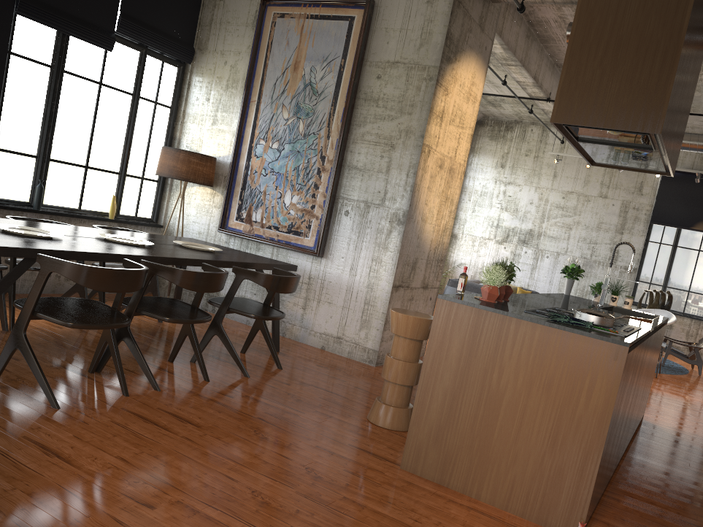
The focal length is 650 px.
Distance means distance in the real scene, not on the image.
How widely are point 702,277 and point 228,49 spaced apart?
12.9m

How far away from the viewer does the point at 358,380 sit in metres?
6.75

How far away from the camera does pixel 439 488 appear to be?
4303mm

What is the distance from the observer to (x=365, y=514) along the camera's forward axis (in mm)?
3698

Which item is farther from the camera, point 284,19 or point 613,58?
point 284,19

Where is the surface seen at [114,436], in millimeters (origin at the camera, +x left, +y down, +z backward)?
(1499, 1091, -4066)

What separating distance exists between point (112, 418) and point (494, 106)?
14.8 meters

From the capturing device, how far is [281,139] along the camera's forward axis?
8.26m

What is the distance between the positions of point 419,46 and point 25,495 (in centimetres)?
611

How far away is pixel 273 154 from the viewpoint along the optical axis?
8317mm

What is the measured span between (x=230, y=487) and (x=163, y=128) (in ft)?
21.3

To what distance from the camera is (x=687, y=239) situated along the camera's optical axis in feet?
52.8

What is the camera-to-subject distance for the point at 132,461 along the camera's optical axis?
3756 millimetres

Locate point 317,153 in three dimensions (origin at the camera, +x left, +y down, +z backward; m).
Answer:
(0.42, -1.35, -8.00)

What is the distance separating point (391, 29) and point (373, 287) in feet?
9.95

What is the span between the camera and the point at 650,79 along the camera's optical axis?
3902mm

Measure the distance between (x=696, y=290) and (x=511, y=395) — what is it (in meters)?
13.9

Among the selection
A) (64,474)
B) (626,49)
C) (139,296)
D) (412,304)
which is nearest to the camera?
(64,474)

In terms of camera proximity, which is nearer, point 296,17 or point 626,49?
point 626,49

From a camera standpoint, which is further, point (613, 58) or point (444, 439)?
point (444, 439)

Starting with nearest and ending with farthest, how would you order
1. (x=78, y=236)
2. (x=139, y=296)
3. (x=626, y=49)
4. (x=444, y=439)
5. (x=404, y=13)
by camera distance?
(x=626, y=49), (x=444, y=439), (x=139, y=296), (x=78, y=236), (x=404, y=13)

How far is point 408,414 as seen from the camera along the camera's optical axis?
540 centimetres

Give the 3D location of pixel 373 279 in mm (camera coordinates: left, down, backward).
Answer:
(-258, 194, -7622)
